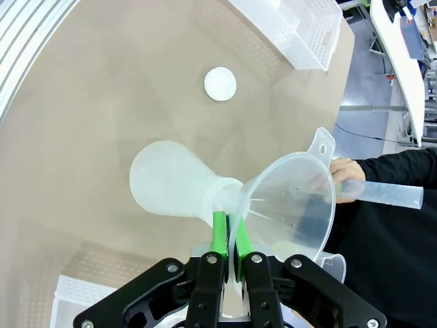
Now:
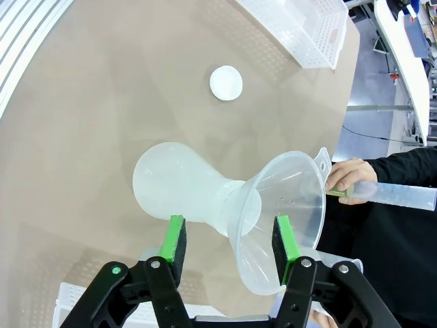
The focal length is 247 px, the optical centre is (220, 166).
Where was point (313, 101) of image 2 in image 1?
[305, 102]
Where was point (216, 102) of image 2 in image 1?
[210, 102]
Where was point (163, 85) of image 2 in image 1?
[159, 86]
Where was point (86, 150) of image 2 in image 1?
[84, 148]
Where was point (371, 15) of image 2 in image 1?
[367, 16]
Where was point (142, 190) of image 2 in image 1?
[138, 187]
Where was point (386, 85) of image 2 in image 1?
[382, 85]
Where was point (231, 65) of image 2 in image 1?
[224, 66]
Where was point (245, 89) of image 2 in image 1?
[238, 89]
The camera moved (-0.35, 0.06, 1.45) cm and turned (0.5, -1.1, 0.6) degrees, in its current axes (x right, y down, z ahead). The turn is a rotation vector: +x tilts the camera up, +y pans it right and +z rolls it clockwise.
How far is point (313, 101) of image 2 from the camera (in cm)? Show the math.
Match in image 1: (305, 102)
Lens distortion: too large to triangulate
Depth ≈ 49.8 cm
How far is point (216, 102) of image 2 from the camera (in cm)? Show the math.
Match in image 1: (210, 102)
Lens distortion: small
With the camera's turn undone = (210, 102) rotated by (-0.5, 1.1, -0.6) degrees = (214, 104)
Disparity in x = 214 - 216 = -2 px, too small to triangulate
Depth ≈ 36.8 cm
